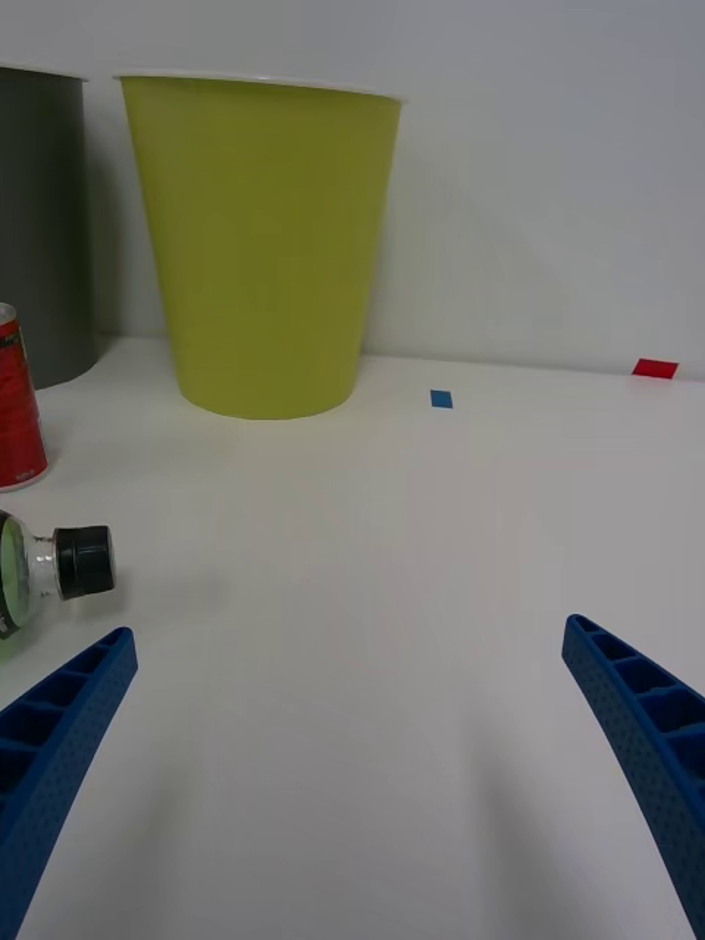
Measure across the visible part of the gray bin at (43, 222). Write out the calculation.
Physical size ≈ 22.6 cm
Opposite edges: (36, 72), (50, 385)
Size in pixels = √((50 - 36)² + (385 - 72)²) = 313 px
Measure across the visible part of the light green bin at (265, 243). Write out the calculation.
Physical size ≈ 22.9 cm
Opposite edges: (234, 417), (260, 81)
Size in pixels = √((260 - 234)² + (417 - 81)²) = 337 px
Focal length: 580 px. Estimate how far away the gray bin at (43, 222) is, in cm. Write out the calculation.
Distance = focal length × physical size / size in pixels = 580 × 22.6 / 313 = 41.9 cm
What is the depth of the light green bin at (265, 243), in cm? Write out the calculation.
Distance = focal length × physical size / size in pixels = 580 × 22.9 / 337 = 39.4 cm
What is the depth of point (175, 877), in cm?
18.6
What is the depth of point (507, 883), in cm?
19.1
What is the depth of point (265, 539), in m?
0.34
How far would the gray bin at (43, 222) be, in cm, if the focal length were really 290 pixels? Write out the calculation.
Distance = focal length × physical size / size in pixels = 290 × 22.6 / 313 = 20.9 cm
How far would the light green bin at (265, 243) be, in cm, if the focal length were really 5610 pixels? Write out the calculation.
Distance = focal length × physical size / size in pixels = 5610 × 22.9 / 337 = 381.2 cm
